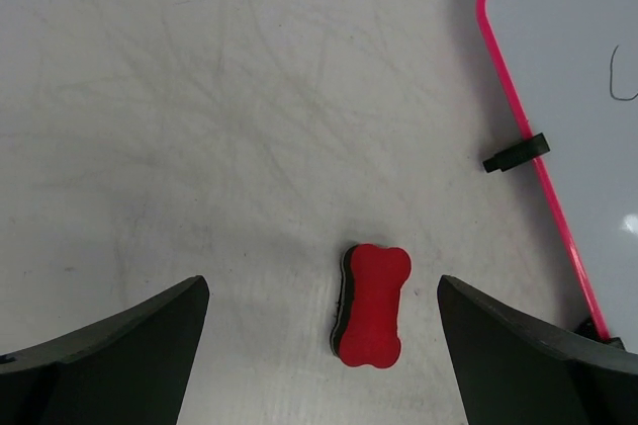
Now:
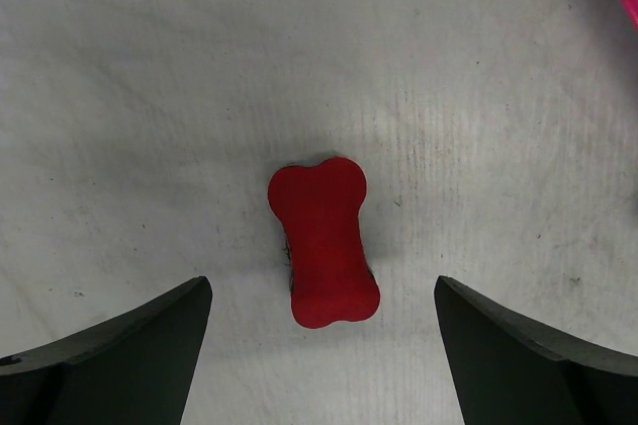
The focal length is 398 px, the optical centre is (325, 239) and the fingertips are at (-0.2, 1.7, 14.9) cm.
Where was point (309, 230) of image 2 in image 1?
[370, 288]
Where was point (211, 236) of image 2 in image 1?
[289, 277]
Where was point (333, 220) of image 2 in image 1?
[386, 286]
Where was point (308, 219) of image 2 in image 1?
[371, 281]
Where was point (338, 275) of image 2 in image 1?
[378, 327]
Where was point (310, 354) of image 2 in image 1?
[327, 397]
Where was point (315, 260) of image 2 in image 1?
[367, 311]
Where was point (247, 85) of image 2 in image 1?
[348, 188]
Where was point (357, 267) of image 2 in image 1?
[392, 326]
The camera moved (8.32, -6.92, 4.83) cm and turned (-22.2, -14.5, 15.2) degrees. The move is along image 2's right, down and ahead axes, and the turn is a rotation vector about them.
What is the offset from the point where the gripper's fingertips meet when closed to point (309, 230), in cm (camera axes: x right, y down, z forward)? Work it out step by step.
Same point in image 1: (370, 288)
Lens distortion: small
With the camera's turn undone = (370, 288) rotated by (22.2, 14.5, -15.2) degrees = (472, 100)
Parallax in x = 472 - 309 = 163 px
Pixels from centre = 472 - 325 = 147 px
Depth = (focal length × move right - pixels from centre × move ahead) / parallax = (398 × 8.32 - 147 × 4.83) / 163 = (3311.36 - 710.01) / 163 = 2601.35 / 163 = 16.0 cm
Right of the camera = (x - centre x) × depth / focal length = (309 - 325) × 16.0 / 398 = -0.6 cm
Down from the camera = (y - centre y) × depth / focal length = (230 - 239) × 16.0 / 398 = -0.4 cm
Offset = (right, down, depth) - fingertips = (-0.6, -0.4, 16.0) - (-0.2, 1.7, 14.9) = (-0.4, -2.1, 1.1) cm
If I closed now, would that point be between the fingertips? no
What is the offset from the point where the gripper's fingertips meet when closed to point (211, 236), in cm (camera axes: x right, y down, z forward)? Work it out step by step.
Same point in image 1: (289, 277)
Lens distortion: small
With the camera's turn undone = (289, 277) rotated by (22.2, 14.5, -15.2) degrees = (381, 115)
Parallax in x = 381 - 211 = 170 px
Pixels from centre = 381 - 325 = 56 px
Depth = (focal length × move right - pixels from centre × move ahead) / parallax = (398 × 8.32 - 56 × 4.83) / 170 = (3311.36 - 270.48) / 170 = 3040.88 / 170 = 17.9 cm
Right of the camera = (x - centre x) × depth / focal length = (211 - 325) × 17.9 / 398 = -5.1 cm
Down from the camera = (y - centre y) × depth / focal length = (236 - 239) × 17.9 / 398 = -0.1 cm
Offset = (right, down, depth) - fingertips = (-5.1, -0.1, 17.9) - (-0.2, 1.7, 14.9) = (-4.9, -1.8, 3.0) cm
If I closed now, would that point be between the fingertips? no
